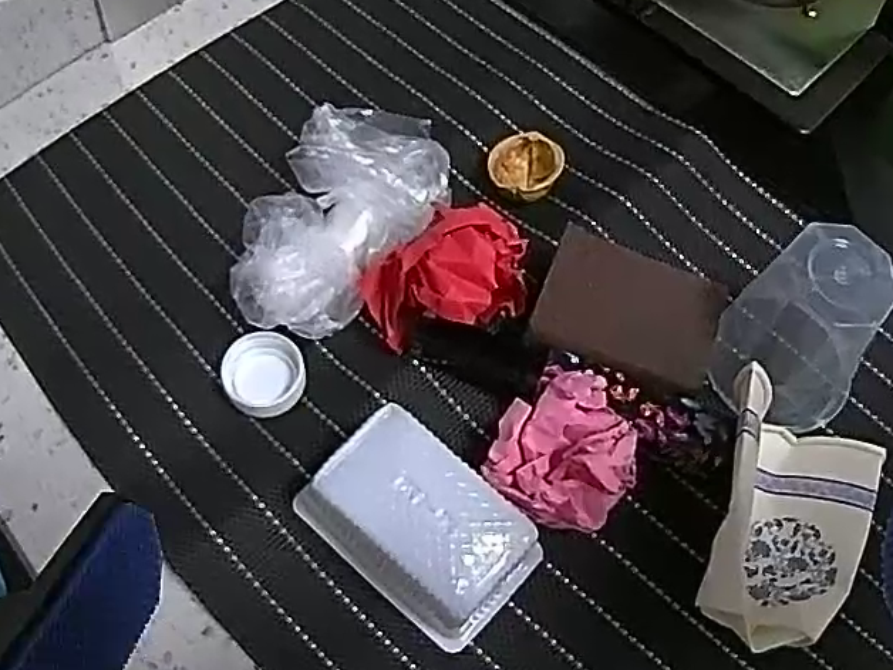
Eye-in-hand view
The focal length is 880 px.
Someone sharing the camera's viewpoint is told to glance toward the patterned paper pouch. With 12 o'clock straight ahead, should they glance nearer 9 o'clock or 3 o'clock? 3 o'clock
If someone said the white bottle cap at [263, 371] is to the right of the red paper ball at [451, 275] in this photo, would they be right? no
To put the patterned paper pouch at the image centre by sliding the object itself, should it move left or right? left
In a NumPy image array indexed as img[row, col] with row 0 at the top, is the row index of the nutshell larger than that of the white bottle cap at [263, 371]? no
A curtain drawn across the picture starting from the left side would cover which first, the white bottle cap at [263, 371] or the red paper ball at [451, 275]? the white bottle cap
